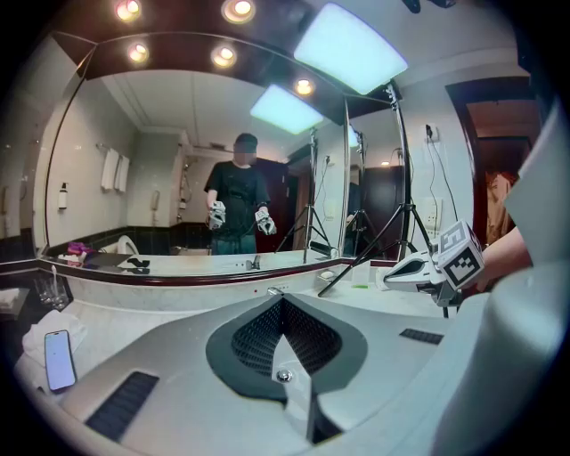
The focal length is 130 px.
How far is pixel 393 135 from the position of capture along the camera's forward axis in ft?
2.31

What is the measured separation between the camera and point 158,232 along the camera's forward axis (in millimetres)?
1329

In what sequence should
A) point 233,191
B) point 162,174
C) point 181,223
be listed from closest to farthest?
1. point 233,191
2. point 162,174
3. point 181,223

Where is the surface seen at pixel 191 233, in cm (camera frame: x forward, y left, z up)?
(195.2, 146.0, -12.3)

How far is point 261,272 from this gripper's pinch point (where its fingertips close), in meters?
0.38

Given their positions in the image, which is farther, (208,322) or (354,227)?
(354,227)

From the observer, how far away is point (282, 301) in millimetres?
98

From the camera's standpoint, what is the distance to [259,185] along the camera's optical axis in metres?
1.10

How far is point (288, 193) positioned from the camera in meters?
2.30

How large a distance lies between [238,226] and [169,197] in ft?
3.67

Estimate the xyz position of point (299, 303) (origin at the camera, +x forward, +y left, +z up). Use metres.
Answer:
(0.090, -0.013, -0.056)

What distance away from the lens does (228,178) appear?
0.98m

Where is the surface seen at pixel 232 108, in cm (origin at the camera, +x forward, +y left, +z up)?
(118.2, 56.3, 134.4)

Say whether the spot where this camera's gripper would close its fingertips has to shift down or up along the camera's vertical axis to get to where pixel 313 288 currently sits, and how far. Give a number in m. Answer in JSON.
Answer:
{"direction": "down", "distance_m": 0.240}

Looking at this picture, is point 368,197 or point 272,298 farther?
point 368,197

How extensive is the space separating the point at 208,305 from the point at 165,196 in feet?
5.30

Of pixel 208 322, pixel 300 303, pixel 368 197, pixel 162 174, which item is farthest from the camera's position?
pixel 162 174

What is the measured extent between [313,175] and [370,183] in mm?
433

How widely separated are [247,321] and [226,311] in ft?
0.07

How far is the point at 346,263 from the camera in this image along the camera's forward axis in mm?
640

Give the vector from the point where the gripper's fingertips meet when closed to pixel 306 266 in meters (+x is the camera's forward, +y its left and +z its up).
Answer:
(0.446, -0.100, -0.120)

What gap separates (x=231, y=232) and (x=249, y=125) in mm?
1464

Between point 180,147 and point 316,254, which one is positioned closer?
point 316,254

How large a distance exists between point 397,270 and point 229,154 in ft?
8.43

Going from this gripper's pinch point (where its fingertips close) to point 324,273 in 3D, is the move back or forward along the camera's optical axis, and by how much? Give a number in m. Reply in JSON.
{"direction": "forward", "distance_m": 0.457}

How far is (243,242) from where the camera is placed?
110.7cm

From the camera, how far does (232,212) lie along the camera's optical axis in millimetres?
1018
